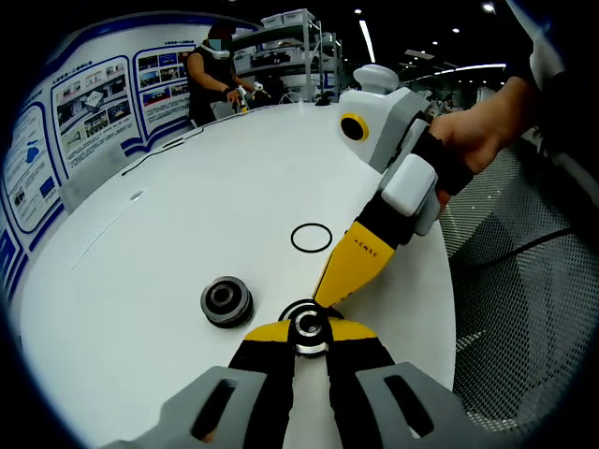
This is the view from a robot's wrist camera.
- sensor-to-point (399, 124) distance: 116 mm
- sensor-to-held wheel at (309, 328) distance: 126 mm
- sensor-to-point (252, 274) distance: 179 mm
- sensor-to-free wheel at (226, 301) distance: 133 mm
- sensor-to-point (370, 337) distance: 80 mm
